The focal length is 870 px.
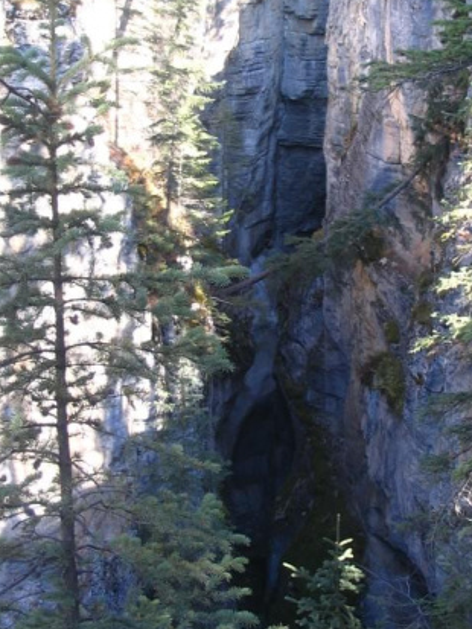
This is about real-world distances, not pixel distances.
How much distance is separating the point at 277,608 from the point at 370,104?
32.7 feet

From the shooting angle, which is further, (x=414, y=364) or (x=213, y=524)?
(x=414, y=364)

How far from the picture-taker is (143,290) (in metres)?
7.94

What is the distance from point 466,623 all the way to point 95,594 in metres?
4.43

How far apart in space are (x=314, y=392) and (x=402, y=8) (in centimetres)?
878

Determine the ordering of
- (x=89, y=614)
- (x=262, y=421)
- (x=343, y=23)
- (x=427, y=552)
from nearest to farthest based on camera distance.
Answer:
1. (x=89, y=614)
2. (x=427, y=552)
3. (x=343, y=23)
4. (x=262, y=421)

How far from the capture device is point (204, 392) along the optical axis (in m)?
15.8

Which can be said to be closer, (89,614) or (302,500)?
(89,614)

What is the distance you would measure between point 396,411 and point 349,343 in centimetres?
303

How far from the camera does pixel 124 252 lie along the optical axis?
43.5 ft

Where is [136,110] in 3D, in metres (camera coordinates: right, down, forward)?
(-1.76, -3.59, 15.20)

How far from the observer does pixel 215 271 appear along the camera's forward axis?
787cm

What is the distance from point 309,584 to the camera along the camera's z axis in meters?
10.6

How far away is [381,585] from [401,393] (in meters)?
3.68

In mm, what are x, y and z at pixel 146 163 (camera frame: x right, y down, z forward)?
(-1560, -2643, 15192)

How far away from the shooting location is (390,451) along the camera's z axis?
50.0 ft

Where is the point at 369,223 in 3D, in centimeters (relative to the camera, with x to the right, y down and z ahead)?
(211, -145, 1364)

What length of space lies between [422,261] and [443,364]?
220 cm

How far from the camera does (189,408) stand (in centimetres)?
1315

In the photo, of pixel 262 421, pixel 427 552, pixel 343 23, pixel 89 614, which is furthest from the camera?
pixel 262 421

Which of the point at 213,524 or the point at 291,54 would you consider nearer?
the point at 213,524

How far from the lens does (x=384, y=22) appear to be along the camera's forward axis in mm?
15111

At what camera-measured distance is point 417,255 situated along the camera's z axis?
1439 centimetres
